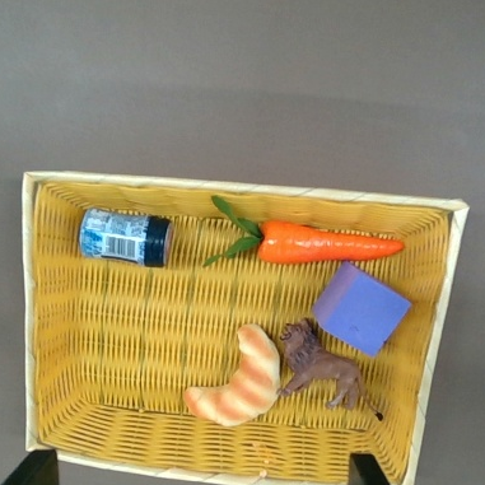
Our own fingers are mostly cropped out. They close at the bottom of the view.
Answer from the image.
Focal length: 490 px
Q1. Operator question: how far should I jog the arm left/right and up/down to center on the carrot located at (281, 241), in centimeters? A rough figure will do.
A1. right by 5; up by 7

Q2. quick check: the yellow basket located at (124, 334) left or right of the tool tip
A2. left

Q3. how far the croissant located at (231, 404) from gripper fingers
(in centimeters) A rough figure will do. Leave out the unit.
A3. 34

Q4. Robot self-check: advance 23 centimetres in gripper direction; still short of the carrot located at (281, 241)? Reply YES or NO.
A4. YES

